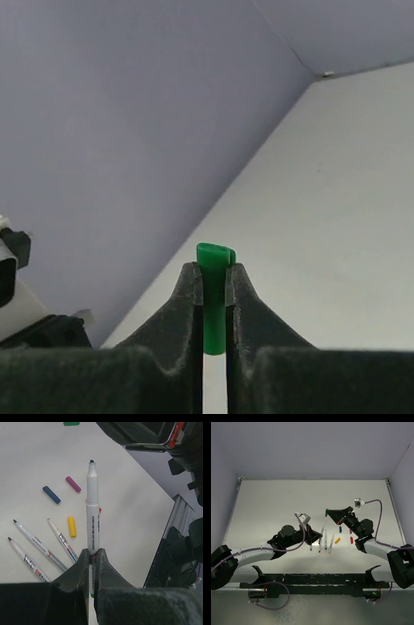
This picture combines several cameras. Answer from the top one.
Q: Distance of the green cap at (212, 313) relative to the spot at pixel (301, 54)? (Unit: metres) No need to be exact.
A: Around 0.83 metres, point to point.
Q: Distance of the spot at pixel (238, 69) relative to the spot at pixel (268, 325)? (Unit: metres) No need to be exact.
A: Around 0.80 metres, point to point.
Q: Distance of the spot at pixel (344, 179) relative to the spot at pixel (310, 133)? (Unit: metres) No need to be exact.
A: Around 0.19 metres, point to point.
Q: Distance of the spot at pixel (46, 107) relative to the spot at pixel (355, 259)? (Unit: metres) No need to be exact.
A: Around 0.55 metres, point to point.
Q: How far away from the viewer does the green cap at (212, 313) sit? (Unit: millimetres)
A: That's 120 millimetres.
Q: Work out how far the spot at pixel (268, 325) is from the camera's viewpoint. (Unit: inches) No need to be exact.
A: Its depth is about 3 inches.
